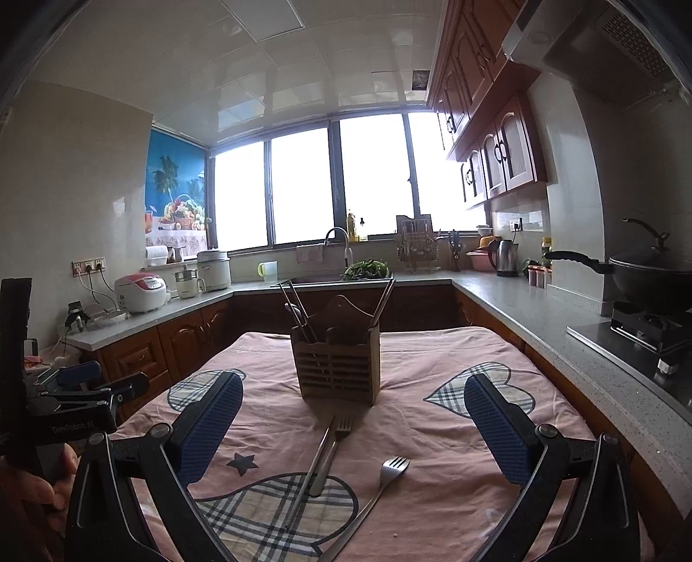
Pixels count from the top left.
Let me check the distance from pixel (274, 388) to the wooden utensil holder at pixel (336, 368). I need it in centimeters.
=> 16.1
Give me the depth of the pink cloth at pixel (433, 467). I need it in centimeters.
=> 26.8
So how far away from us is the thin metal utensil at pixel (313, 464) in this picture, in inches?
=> 11.8
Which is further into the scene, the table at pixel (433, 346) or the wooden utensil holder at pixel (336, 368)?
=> table
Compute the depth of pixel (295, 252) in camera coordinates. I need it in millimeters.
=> 2163
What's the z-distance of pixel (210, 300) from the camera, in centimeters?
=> 145.3
